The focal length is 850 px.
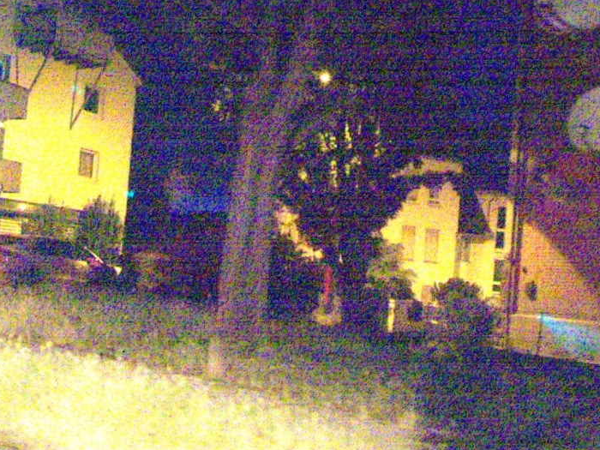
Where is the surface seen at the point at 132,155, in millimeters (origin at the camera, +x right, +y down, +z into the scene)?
(-7588, -3024, 38400)

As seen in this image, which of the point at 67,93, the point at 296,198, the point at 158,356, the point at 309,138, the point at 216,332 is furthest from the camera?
the point at 67,93

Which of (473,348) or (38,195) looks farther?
(38,195)

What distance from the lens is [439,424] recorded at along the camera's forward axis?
8.35m

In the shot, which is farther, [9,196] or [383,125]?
[9,196]

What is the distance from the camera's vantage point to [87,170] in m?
36.6

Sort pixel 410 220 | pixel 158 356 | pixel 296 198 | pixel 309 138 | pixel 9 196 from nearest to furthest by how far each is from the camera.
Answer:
pixel 158 356 < pixel 309 138 < pixel 296 198 < pixel 9 196 < pixel 410 220

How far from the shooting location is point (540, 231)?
2173cm

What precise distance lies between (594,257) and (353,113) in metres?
6.62

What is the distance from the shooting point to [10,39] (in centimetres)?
3242

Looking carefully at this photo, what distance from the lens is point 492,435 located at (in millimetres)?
7906

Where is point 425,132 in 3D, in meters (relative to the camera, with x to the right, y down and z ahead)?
(3.06, -2.16, 20.86)

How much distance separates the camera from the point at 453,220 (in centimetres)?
4258

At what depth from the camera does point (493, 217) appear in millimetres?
43806

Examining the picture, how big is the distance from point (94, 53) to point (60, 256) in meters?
13.4

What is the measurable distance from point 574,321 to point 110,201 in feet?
75.4

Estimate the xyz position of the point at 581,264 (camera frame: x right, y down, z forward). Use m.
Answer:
(6.68, 0.91, 20.13)

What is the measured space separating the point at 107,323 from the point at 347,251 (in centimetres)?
1085

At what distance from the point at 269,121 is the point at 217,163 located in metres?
11.0

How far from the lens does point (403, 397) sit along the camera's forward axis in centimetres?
948

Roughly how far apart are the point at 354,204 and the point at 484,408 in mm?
15089

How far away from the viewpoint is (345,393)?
373 inches
